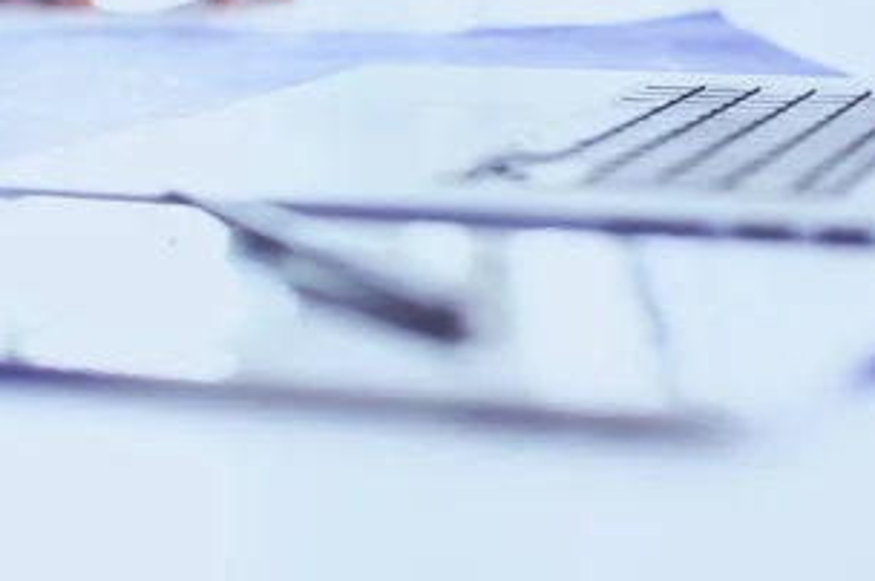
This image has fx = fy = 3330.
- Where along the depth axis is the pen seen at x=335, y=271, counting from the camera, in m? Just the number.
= 1.061
